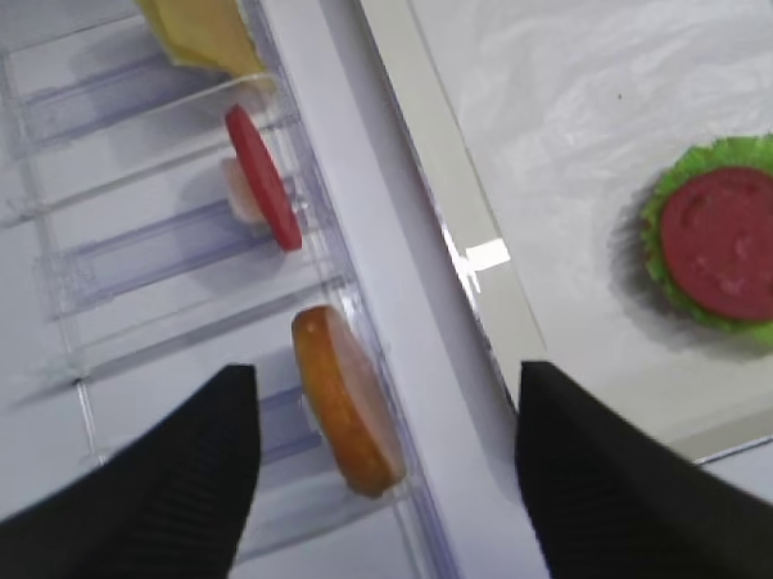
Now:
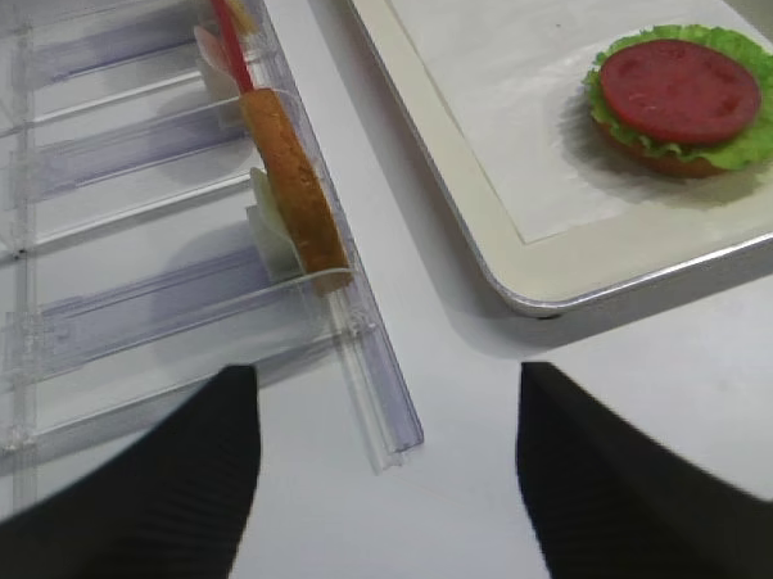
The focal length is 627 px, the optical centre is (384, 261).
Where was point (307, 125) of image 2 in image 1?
[342, 225]
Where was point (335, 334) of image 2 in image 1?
hidden
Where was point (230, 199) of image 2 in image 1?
[271, 322]
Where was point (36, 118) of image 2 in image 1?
[47, 199]
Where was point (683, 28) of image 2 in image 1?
[760, 141]
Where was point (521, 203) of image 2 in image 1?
[563, 345]
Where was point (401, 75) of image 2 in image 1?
[440, 157]
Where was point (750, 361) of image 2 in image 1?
hidden
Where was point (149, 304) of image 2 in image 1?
hidden
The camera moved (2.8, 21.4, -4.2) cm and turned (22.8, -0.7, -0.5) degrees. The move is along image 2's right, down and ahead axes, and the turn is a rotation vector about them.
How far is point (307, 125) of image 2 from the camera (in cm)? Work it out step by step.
Match in image 1: (342, 225)
Lens distortion: small
With the camera's turn undone = (342, 225) rotated by (-22.8, 0.7, 0.5) degrees = (347, 483)
Disparity in y = 483 - 125 = 358 px
Pixels from centre = 483 - 261 = 222 px
Depth = (focal length * move down - pixels from centre * move ahead) / disparity = (627 * 21.4 - 222 * (-4.2)) / 358 = (13417.8 - (-932.4)) / 358 = 14350.2 / 358 = 40.1 cm
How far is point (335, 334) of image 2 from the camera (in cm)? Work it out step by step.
Match in image 1: hidden, so can't triangulate
Depth ~ 31.6 cm
